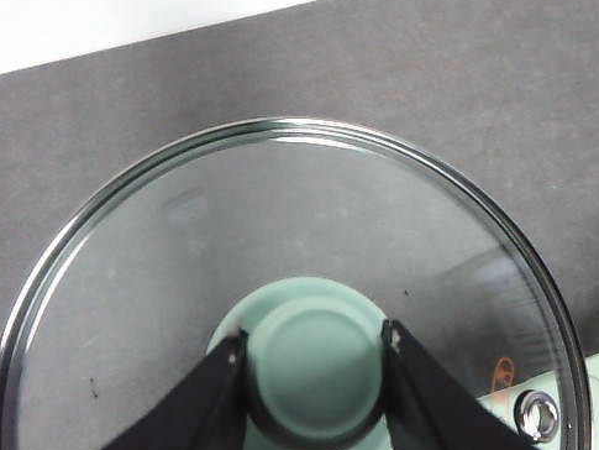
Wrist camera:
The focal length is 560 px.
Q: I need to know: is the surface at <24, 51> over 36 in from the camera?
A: no
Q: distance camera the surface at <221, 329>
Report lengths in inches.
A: about 4.9 in
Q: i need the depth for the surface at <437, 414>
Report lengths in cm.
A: about 8.4 cm
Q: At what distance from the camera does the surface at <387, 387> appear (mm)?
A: about 110 mm
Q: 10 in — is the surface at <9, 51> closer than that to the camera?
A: no
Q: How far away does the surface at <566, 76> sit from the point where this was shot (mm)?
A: about 500 mm
